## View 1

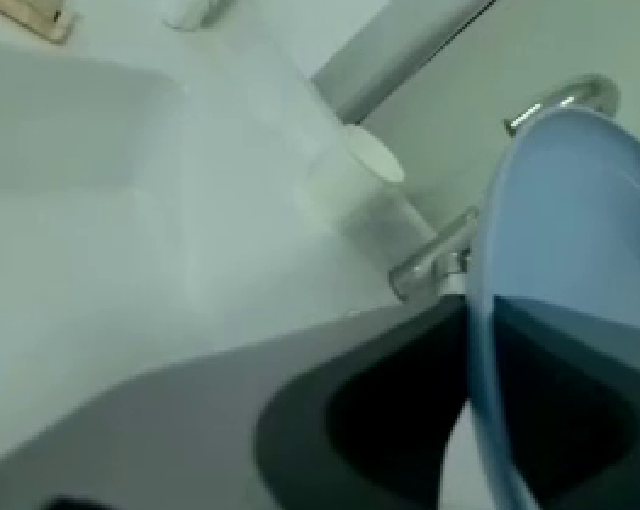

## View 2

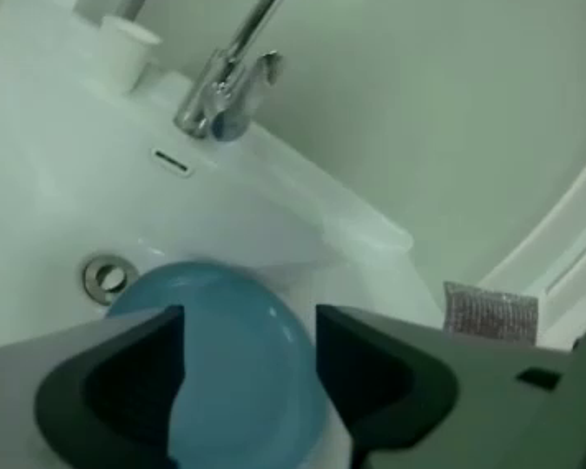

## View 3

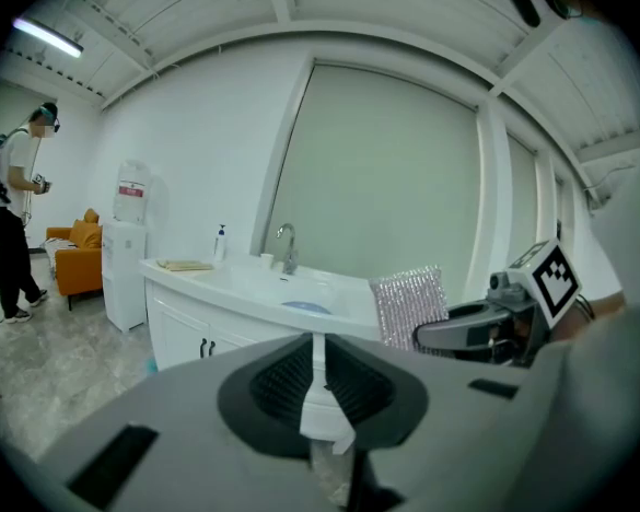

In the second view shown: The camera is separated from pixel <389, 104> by four hundred eighty-six millimetres.
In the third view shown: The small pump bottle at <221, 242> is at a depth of eight hundred thirty-one millimetres.
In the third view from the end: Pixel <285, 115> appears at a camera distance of three hundred ninety-seven millimetres.
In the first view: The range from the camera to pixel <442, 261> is three hundred twenty-four millimetres.
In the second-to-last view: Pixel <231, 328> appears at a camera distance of three hundred three millimetres.
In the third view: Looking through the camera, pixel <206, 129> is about eight hundred ninety-one millimetres away.
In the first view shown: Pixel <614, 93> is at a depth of one hundred sixty millimetres.
